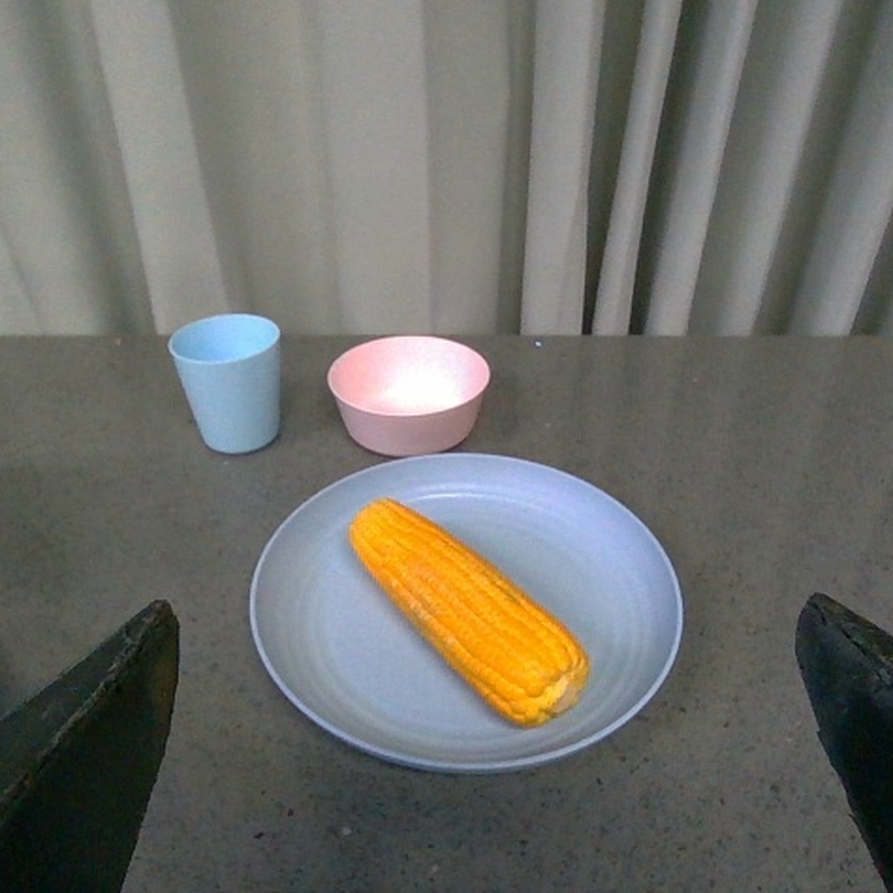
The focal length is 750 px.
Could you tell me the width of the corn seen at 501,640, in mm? ~47 mm
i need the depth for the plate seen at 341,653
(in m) ~0.382 m
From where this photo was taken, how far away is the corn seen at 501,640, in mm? ~338 mm
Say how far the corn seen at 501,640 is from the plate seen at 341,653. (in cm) ~9.0 cm
